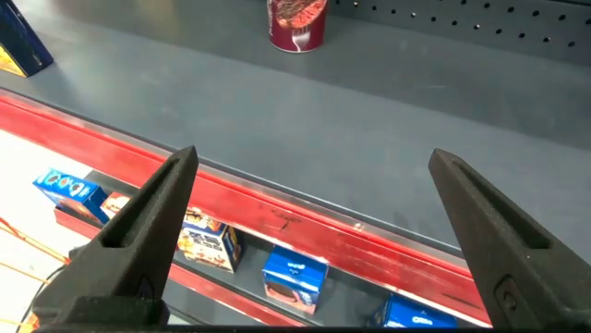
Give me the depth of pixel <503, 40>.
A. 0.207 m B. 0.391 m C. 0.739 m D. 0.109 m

B. 0.391 m

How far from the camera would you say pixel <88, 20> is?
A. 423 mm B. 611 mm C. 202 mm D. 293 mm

A. 423 mm

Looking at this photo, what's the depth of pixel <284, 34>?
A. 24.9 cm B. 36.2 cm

B. 36.2 cm

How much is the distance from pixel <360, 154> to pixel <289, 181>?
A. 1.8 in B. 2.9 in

B. 2.9 in

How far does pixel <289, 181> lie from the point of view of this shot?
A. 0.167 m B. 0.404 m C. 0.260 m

C. 0.260 m

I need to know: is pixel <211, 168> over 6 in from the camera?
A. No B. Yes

B. Yes

